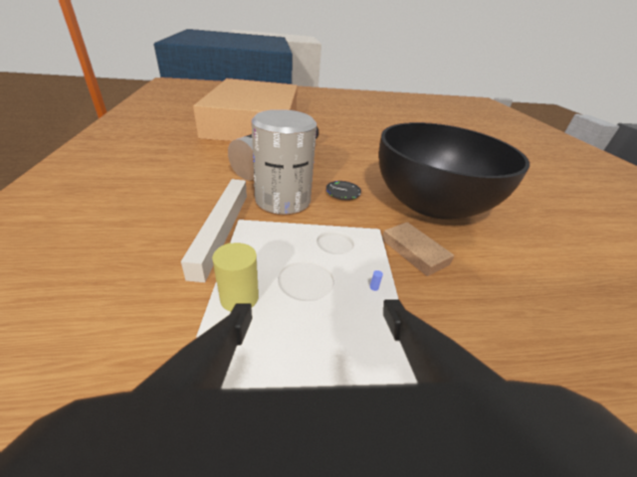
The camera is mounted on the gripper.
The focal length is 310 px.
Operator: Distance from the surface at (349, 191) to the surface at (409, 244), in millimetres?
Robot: 146 millimetres
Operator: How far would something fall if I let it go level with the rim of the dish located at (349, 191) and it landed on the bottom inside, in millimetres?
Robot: 6 millimetres
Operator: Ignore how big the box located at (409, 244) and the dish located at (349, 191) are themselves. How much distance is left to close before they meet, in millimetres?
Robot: 84 millimetres
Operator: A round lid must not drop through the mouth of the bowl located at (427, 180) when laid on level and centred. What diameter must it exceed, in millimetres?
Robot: 175 millimetres
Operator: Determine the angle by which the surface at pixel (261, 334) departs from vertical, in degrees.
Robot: 90 degrees
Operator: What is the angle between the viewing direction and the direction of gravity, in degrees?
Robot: 52 degrees
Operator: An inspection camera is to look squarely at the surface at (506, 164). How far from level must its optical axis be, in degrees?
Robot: 7 degrees
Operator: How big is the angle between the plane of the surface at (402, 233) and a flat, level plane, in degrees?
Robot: 0 degrees
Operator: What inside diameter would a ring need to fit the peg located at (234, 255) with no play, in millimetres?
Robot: 32 millimetres
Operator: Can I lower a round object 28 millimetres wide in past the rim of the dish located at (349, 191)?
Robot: Yes
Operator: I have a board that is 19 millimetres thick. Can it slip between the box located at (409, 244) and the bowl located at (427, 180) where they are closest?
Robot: Yes
